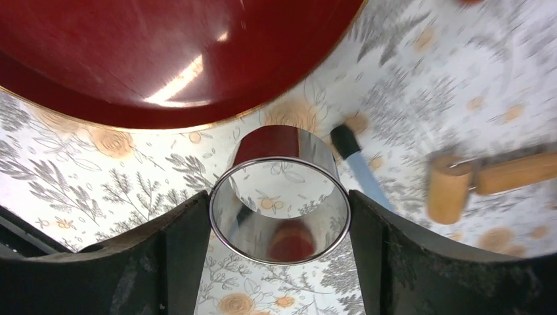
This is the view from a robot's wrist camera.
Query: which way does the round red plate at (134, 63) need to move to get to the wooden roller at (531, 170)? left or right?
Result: Right
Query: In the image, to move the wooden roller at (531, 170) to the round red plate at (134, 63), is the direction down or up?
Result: Up
